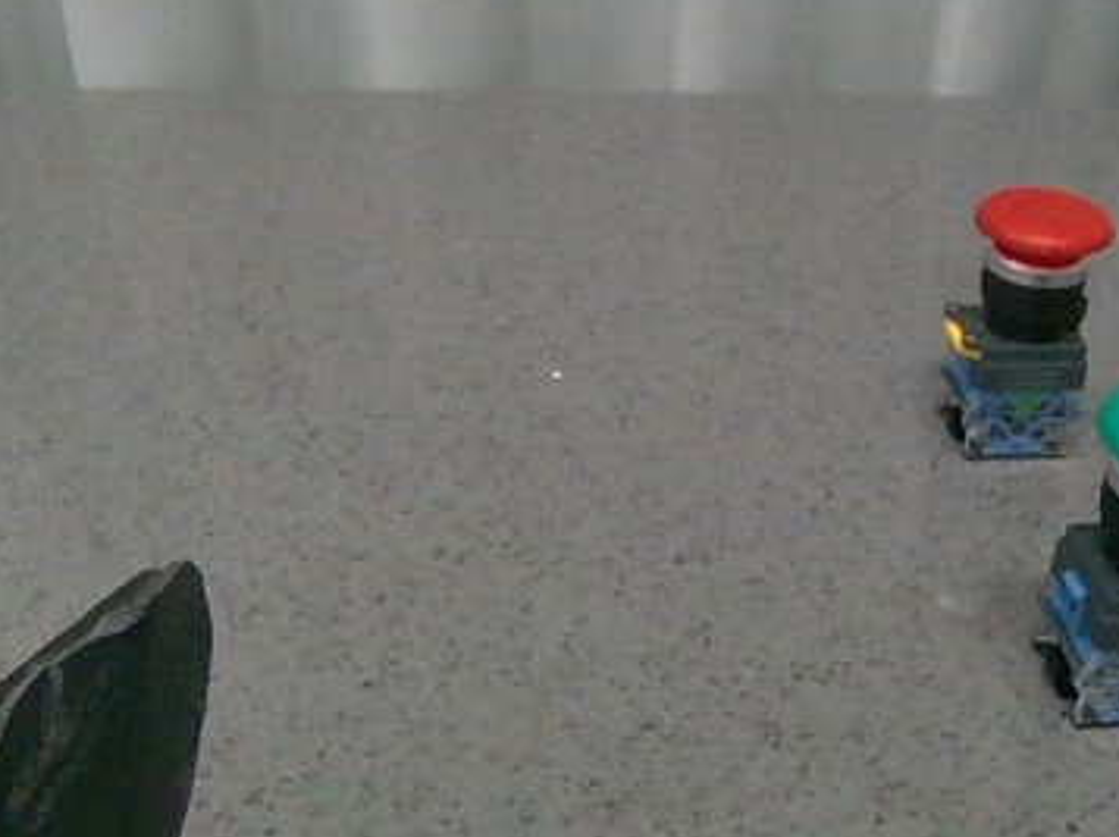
Q: What gripper opening do I need for the red button seen at 1045,230? Report lengths in millimetres.
A: 37mm
Q: How far is the red button seen at 1045,230 from me, looking through this camera? Report lengths in millimetres.
A: 346mm
